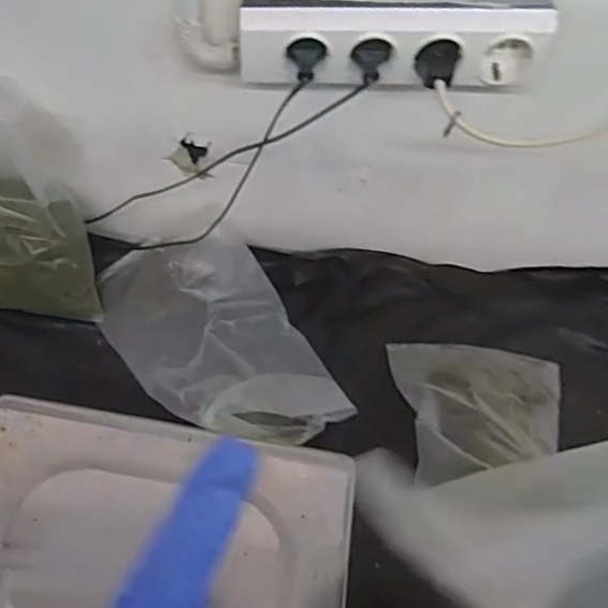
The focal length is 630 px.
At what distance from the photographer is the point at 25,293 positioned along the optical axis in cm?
66.9

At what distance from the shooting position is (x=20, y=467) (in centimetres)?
49.8

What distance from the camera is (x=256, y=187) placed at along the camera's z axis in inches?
27.26

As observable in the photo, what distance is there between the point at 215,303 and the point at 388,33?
340 millimetres

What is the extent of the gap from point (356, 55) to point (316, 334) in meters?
0.311

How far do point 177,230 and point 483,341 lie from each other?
0.381 metres

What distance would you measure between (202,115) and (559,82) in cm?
32.0

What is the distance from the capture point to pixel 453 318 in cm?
77.2

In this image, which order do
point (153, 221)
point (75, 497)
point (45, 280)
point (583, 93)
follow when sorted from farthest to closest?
point (153, 221), point (45, 280), point (583, 93), point (75, 497)

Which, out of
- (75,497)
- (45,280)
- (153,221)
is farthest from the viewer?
(153,221)

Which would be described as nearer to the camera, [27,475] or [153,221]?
[27,475]

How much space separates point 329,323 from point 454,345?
0.467 feet

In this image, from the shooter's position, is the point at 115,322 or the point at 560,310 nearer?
the point at 115,322

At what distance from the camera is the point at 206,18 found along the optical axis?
0.527 metres

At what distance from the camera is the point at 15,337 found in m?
0.667

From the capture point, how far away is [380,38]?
0.525m

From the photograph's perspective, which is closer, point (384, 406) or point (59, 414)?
point (59, 414)

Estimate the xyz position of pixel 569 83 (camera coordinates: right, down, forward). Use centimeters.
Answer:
(22.3, -18.7, 58.9)

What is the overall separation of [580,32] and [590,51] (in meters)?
0.018

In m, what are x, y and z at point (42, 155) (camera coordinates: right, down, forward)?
(-0.266, -0.151, 0.621)

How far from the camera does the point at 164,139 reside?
2.127 ft

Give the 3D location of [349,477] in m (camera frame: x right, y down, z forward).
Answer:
(0.038, 0.149, 0.538)

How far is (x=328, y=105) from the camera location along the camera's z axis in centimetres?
53.2
